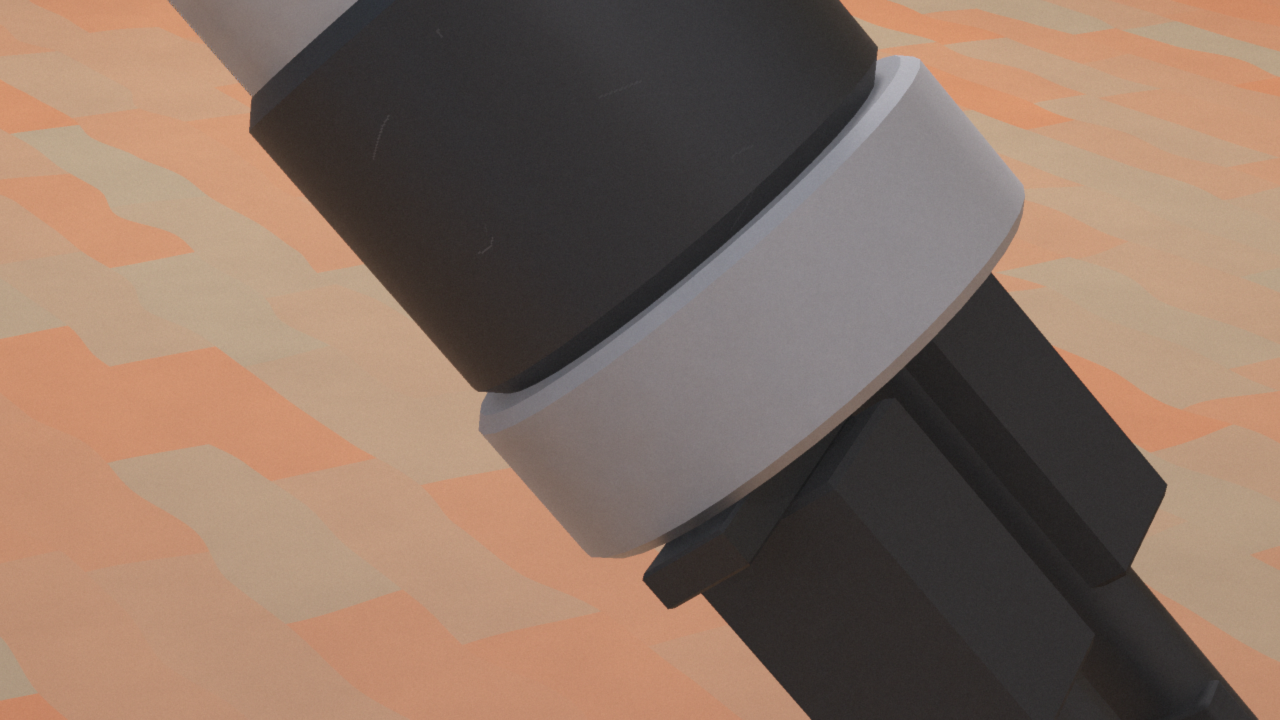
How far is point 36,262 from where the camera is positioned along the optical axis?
45.44 inches

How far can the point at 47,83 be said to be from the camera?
144.0cm

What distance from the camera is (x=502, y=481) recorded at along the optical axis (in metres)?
0.938

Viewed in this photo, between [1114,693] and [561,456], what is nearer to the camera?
[561,456]

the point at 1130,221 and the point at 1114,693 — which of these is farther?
the point at 1130,221

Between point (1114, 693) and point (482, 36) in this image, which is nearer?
point (482, 36)

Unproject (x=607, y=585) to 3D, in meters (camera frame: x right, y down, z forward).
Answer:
(-0.011, 0.074, 0.860)

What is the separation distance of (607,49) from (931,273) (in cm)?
4.9

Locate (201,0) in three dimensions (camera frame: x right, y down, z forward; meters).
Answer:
(-0.055, -0.045, 0.329)

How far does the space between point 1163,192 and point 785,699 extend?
579 millimetres

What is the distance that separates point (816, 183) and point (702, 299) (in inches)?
0.79

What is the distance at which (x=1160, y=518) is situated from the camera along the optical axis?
36.24 inches

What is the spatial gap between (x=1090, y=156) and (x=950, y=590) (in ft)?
3.426

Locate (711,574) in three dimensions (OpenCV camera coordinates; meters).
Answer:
(0.009, 0.027, 0.323)

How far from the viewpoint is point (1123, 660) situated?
368mm

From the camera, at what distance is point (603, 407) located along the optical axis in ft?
1.061

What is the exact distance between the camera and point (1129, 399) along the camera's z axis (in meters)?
1.028

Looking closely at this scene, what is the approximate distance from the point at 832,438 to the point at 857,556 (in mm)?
19

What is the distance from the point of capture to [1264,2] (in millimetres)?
1698

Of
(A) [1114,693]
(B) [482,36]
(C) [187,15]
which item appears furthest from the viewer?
(A) [1114,693]

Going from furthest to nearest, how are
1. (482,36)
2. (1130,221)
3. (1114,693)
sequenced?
(1130,221) → (1114,693) → (482,36)

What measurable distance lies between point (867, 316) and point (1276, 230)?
96.2cm

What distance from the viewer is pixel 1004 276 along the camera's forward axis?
3.825 ft
